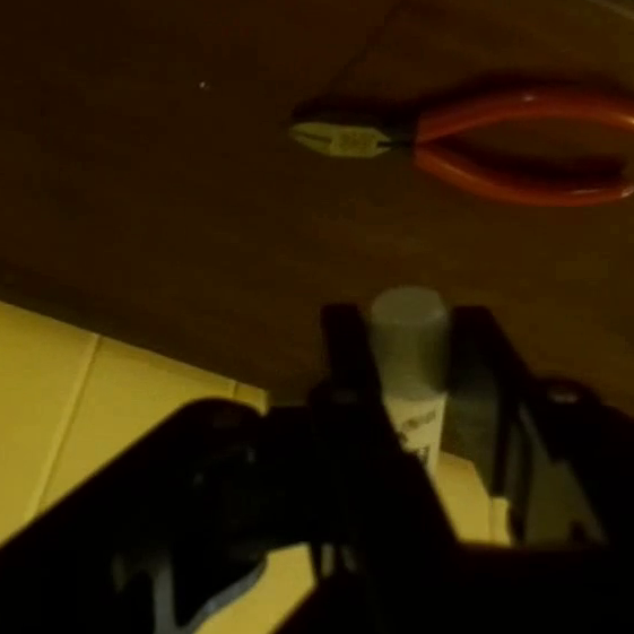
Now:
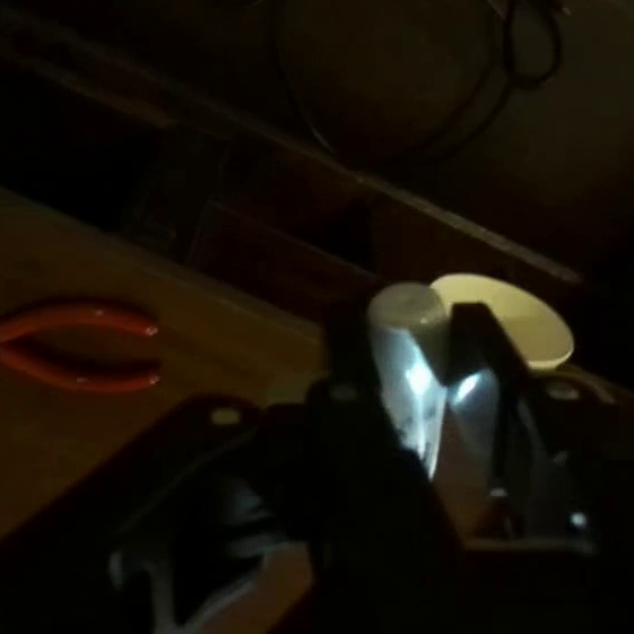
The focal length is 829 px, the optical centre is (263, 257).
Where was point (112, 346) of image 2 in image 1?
[575, 144]
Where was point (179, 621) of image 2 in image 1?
on the gripper
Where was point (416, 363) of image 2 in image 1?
moved
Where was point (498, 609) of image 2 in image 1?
on the gripper
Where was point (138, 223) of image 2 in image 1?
out of view
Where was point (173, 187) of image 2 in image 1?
out of view
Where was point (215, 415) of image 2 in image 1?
on the gripper
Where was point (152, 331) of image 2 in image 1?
out of view
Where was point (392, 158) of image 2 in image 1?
out of view
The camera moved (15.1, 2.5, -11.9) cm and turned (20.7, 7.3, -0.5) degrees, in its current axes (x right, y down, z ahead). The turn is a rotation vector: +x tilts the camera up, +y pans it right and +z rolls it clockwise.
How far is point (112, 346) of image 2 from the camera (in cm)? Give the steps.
Same point in image 1: (575, 144)
Lens distortion: small
With the camera's turn undone = (575, 144) rotated by (-20.7, -7.3, 0.5) degrees = (462, 449)
Parallax in x = 462 - 112 = 350 px
Pixels from centre = 462 - 263 = 199 px
Depth = (focal length · move right - pixels from centre · move ahead) / parallax = (829 · 15.1 - 199 · (-11.9)) / 350 = (12517.9 - (-2368.1)) / 350 = 14886 / 350 = 42.5 cm
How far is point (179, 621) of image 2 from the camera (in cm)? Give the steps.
Same point in image 1: it moves with the camera, so can't triangulate
Depth by eye ≈ 10.9 cm
